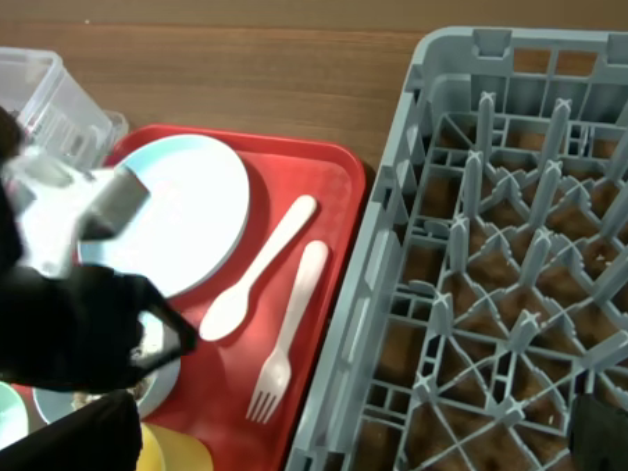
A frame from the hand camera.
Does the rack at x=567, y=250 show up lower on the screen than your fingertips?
No.
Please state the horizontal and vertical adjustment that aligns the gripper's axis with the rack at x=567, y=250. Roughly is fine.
To line the gripper up with the rack at x=567, y=250 in its own frame, it should move 0.16 meters right and 0.07 meters down.
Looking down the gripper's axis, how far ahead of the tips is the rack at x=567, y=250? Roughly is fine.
0.23 meters more.
